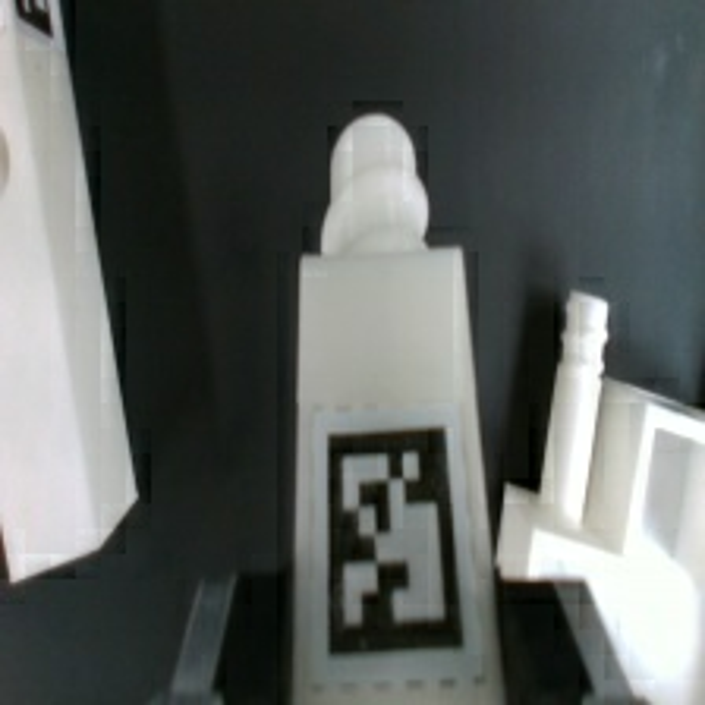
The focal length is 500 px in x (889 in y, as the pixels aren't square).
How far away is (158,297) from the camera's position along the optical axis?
0.614 ft

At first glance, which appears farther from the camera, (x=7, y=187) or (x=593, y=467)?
(x=593, y=467)

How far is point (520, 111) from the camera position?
0.606ft

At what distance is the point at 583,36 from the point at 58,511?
0.669 feet

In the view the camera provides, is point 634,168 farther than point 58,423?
Yes

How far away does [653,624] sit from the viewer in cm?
19.8

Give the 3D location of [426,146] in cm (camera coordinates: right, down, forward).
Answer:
(2.6, -4.2, 18.5)

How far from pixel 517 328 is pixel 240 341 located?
0.11m

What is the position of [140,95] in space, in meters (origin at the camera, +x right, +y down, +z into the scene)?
(-0.079, -0.051, 0.182)

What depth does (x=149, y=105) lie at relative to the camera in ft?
0.60

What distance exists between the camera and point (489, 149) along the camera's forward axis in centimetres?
18.5

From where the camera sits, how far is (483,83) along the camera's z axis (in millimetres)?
184

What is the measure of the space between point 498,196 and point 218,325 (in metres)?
0.11

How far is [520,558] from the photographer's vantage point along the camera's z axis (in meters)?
0.17

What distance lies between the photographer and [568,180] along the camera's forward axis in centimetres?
18.7

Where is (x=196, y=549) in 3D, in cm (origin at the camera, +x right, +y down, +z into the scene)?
(-6.3, 4.4, 19.5)

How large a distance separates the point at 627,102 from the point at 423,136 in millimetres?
76

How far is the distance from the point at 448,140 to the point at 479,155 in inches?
0.48

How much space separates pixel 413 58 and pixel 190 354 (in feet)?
0.34

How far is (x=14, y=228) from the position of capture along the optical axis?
0.502 ft
